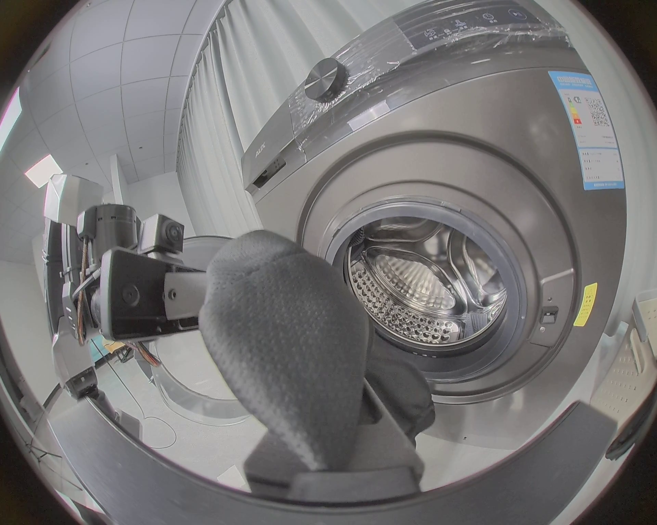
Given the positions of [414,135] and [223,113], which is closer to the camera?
[414,135]

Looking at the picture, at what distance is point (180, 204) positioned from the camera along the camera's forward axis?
2.939m

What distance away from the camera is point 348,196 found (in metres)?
0.241

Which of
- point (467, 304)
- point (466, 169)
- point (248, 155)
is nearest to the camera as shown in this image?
point (466, 169)

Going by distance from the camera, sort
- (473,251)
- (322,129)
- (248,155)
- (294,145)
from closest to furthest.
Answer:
(322,129) < (294,145) < (248,155) < (473,251)

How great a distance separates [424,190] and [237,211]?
149.5cm

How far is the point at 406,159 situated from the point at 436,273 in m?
0.411

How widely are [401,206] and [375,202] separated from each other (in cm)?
3.6

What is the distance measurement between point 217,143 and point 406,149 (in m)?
1.700

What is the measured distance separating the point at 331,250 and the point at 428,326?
1.360 feet

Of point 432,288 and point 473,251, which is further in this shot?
point 432,288

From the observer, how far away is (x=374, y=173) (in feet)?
0.660

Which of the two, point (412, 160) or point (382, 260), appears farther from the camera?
point (382, 260)

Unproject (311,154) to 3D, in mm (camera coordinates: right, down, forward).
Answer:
(-25, -155, 232)

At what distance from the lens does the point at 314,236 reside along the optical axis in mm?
317

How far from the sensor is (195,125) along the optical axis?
4.746ft

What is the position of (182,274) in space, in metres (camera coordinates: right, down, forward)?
(-0.092, 0.008, 0.092)

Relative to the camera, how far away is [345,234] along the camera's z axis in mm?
263

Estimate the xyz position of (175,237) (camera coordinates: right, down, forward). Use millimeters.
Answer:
(-124, -20, 115)

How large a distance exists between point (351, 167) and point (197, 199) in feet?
9.392

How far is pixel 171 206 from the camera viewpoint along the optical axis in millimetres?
2807

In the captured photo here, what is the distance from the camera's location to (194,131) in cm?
149.9

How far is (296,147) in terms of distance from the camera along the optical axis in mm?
236
